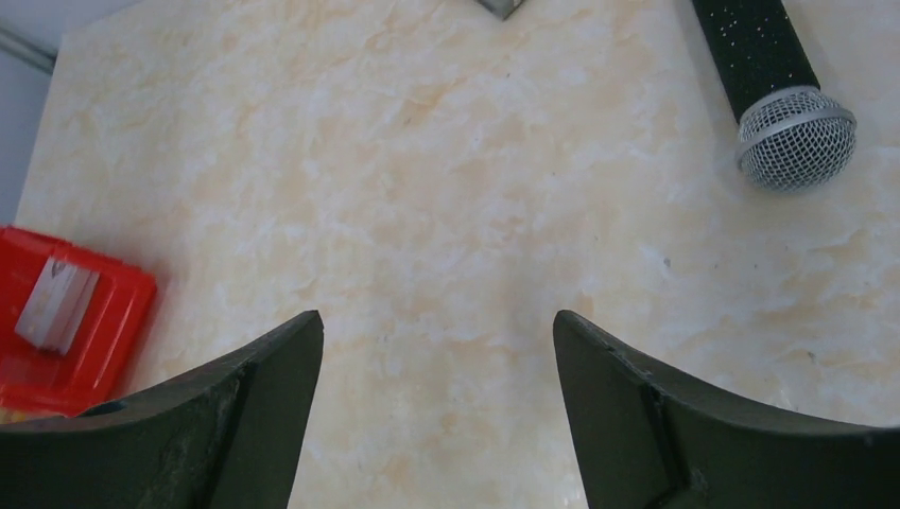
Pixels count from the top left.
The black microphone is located 20.4 centimeters from the end effector's fingertips.
